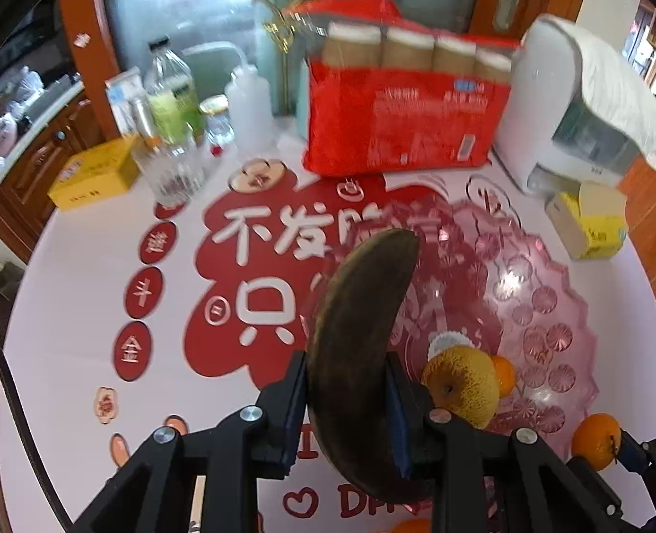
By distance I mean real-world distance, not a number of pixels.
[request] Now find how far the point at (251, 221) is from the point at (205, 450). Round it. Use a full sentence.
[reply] The estimated distance from the point at (251, 221) to the point at (205, 450) is 0.29 metres.
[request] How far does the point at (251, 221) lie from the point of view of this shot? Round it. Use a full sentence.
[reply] Relative to the camera, the point at (251, 221) sits at a depth of 0.33 metres.
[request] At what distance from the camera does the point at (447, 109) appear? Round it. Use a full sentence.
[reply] The depth of the point at (447, 109) is 0.30 metres.
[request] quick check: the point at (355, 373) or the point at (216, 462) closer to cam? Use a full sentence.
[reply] Between the point at (355, 373) and the point at (216, 462), the one that comes first in depth is the point at (216, 462).
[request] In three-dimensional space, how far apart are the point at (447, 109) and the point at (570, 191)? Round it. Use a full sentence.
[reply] The estimated distance from the point at (570, 191) to the point at (447, 109) is 0.24 metres.
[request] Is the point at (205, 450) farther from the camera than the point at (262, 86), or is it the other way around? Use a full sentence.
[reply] Comparing the point at (205, 450) with the point at (262, 86), the object at greater depth is the point at (262, 86).
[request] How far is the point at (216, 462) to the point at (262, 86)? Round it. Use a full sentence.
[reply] The estimated distance from the point at (262, 86) to the point at (216, 462) is 0.41 metres.
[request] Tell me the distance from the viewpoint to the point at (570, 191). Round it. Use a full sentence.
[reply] Along the camera's viewing axis, the point at (570, 191) is 0.33 metres out.
